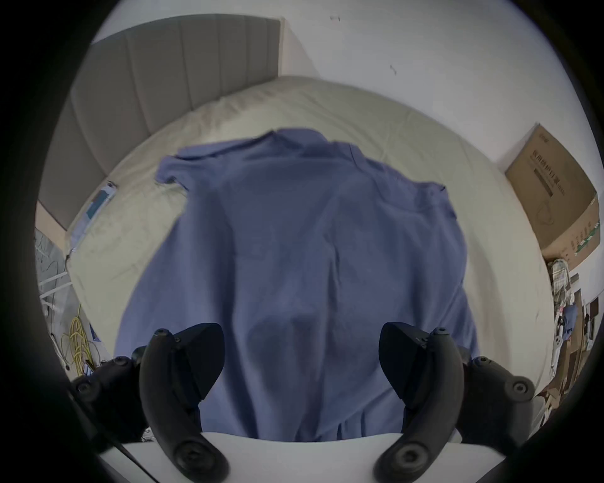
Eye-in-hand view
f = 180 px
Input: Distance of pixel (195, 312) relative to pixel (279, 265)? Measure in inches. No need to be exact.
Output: 4 inches
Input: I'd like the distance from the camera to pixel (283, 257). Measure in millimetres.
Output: 173 millimetres
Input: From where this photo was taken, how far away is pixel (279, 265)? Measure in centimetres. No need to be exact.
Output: 17 centimetres
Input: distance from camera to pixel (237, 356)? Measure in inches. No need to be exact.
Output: 5 inches
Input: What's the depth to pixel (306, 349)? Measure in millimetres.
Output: 131 millimetres
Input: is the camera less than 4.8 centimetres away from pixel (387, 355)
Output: Nope
